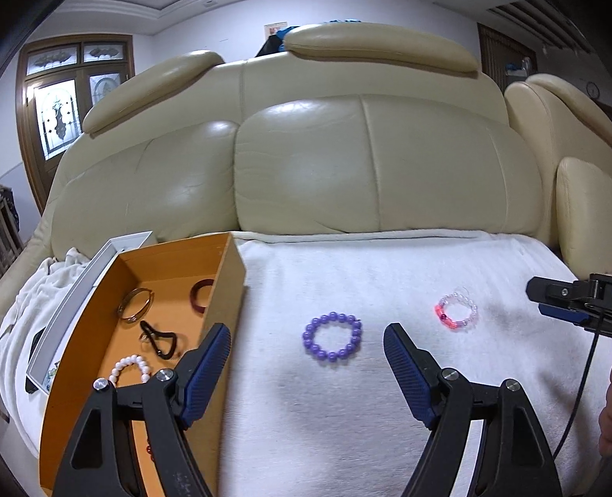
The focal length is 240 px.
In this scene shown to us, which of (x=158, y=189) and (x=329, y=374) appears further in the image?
(x=158, y=189)

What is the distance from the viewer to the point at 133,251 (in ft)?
0.91

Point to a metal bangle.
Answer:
[136, 310]

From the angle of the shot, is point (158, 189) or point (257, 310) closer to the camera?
point (257, 310)

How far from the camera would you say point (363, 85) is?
0.43 m

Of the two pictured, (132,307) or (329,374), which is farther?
(132,307)

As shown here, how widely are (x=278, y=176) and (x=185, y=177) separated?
0.19m

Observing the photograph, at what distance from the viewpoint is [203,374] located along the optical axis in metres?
0.07

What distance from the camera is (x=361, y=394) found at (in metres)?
0.17

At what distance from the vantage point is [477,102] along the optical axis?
0.41m

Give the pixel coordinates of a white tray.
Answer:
(75, 290)

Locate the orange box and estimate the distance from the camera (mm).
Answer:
(228, 269), 236 mm

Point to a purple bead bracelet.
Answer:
(332, 336)

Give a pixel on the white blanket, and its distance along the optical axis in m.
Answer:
[384, 405], 0.154 m

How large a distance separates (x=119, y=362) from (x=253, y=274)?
214mm

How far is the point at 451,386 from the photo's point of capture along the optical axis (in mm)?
61

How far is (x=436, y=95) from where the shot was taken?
1.362ft

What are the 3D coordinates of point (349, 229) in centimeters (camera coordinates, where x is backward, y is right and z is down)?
(-37.1, 6.8, -3.0)

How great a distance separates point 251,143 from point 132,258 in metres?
0.29

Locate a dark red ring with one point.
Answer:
(200, 295)

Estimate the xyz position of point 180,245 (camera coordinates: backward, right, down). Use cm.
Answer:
(-27.3, -15.8, -0.6)

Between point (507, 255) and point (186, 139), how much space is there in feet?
2.17

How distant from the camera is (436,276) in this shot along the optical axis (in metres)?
0.27
